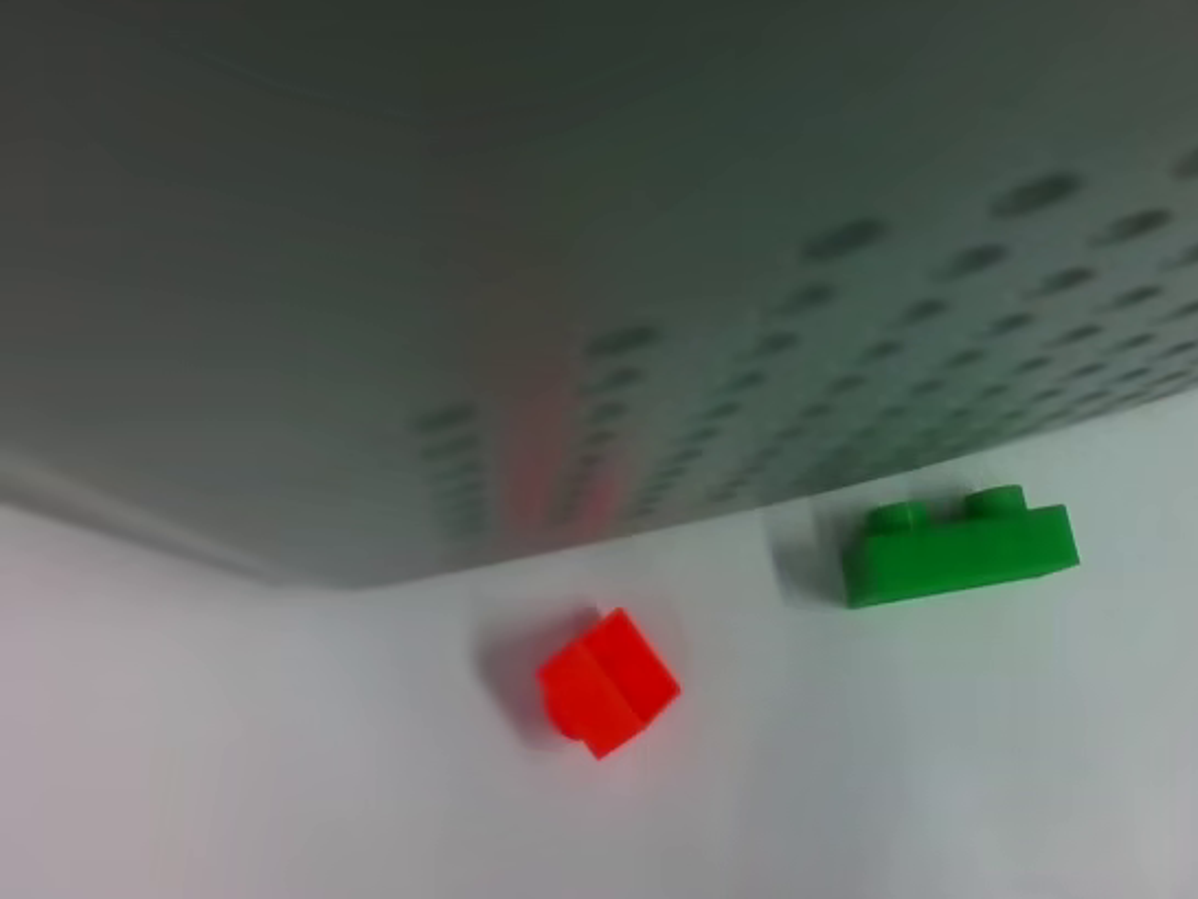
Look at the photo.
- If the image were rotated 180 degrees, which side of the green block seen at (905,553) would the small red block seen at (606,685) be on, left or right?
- right
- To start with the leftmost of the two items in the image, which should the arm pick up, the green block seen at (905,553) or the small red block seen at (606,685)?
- the small red block
